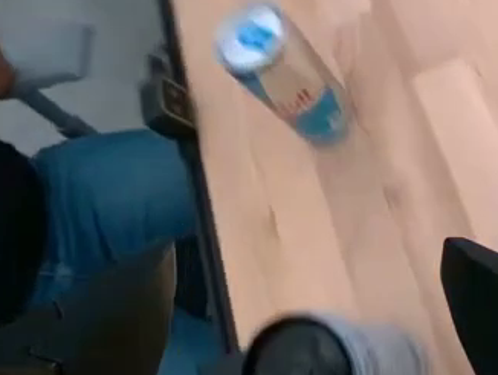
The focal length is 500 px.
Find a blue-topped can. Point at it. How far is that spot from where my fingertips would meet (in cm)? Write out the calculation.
Where the fingertips would meet: pixel (315, 254), depth ≈ 10.9 cm
Blue-topped can: pixel (269, 58), depth ≈ 30.3 cm
Forward = object depth − fingertip depth = 30.3 − 10.9 = 19.4 cm
Right of the fingertips ≈ -0.9 cm
Down from the fingertips ≈ -8.6 cm
Distance = √(forward² + right² + down²) = √(19.4² + (-0.9)² + (-8.6)²) = 21.2 cm
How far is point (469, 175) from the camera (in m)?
0.354
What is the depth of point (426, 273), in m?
0.349
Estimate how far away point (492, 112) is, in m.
0.359
